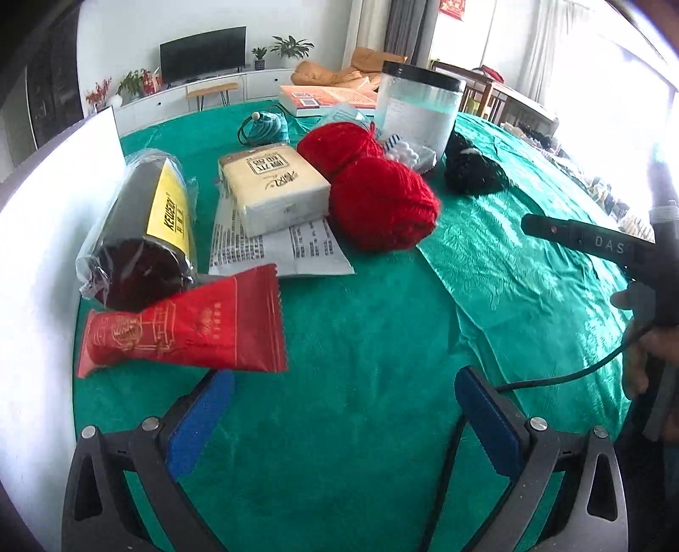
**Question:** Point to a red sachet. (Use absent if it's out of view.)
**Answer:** (186,327)

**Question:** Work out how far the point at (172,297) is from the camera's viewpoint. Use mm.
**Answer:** approximately 96 millimetres

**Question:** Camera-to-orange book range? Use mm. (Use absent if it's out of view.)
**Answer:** approximately 358 millimetres

